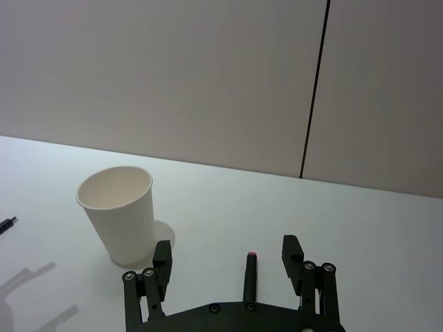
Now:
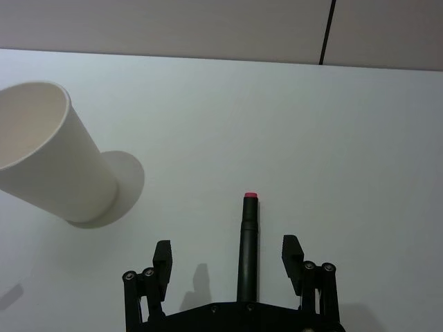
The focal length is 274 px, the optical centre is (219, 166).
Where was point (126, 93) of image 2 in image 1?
[162, 183]
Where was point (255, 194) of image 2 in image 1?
[255, 254]
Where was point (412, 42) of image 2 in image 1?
[358, 169]
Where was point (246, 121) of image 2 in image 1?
[249, 209]
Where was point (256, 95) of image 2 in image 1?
[256, 193]
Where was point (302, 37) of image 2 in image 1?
[288, 159]
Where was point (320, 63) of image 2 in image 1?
[300, 177]
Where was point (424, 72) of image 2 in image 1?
[369, 188]
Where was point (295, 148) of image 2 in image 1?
[283, 229]
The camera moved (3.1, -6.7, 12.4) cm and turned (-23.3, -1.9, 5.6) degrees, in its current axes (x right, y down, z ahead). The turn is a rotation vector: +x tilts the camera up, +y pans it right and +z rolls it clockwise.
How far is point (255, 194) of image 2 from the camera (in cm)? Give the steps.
Match in image 1: (255, 254)
Lens distortion: small
Corrected for the turn = (255, 254) rotated by (23.3, 1.9, -5.6) degrees = (265, 136)
Shift in y = 136 - 194 = -58 px
Pixels from centre = 136 - 166 = -30 px
Depth = (focal length * move down - pixels from centre * move ahead) / shift = (274 * (-6.7) - (-30) * 12.4) / (-58) = (-1835.8 - (-372)) / (-58) = -1463.8 / (-58) = 25.2 cm
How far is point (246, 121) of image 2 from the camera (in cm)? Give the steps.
Match in image 1: (249, 209)
Lens distortion: small
Corrected for the turn = (249, 209) rotated by (23.3, 1.9, -5.6) degrees = (258, 92)
Shift in y = 92 - 121 = -29 px
Pixels from centre = 92 - 166 = -74 px
Depth = (focal length * move down - pixels from centre * move ahead) / shift = (274 * (-6.7) - (-74) * 12.4) / (-29) = (-1835.8 - (-917.6)) / (-29) = -918.2 / (-29) = 31.7 cm
